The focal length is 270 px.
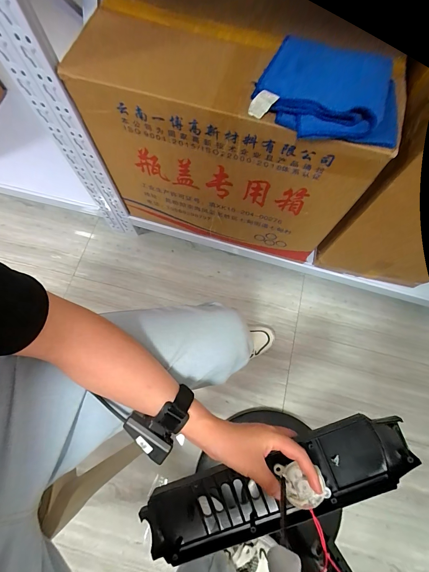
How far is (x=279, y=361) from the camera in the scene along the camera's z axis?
91.8cm

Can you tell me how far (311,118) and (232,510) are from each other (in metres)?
0.586

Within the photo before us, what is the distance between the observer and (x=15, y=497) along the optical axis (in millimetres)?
319

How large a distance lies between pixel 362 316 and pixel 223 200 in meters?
0.673

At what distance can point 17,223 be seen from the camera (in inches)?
42.44

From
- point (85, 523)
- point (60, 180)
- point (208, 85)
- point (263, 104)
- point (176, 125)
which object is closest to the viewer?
point (263, 104)

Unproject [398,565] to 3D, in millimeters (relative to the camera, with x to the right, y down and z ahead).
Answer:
(530, 805, 788)

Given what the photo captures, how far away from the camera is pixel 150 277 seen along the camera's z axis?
1.020 meters

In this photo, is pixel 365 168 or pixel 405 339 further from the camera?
pixel 405 339

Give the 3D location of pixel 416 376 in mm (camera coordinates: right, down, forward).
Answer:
(686, 308, 932)

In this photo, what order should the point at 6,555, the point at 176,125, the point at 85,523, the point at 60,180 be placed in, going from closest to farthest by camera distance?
the point at 6,555
the point at 176,125
the point at 85,523
the point at 60,180

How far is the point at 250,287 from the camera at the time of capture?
101.2cm

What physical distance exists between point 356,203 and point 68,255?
971 mm

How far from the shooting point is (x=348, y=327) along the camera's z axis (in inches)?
37.76

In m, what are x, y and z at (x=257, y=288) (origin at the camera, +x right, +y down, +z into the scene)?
(0.161, 0.011, 1.013)

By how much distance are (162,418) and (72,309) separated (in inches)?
6.74

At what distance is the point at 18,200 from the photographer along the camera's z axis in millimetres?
1115

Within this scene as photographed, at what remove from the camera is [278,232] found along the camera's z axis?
736 millimetres

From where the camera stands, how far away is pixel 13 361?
358 mm

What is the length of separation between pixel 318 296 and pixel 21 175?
3.699 feet

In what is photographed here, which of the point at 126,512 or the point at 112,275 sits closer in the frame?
the point at 126,512

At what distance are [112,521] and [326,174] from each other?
1051 millimetres

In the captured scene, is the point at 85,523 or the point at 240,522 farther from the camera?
the point at 85,523
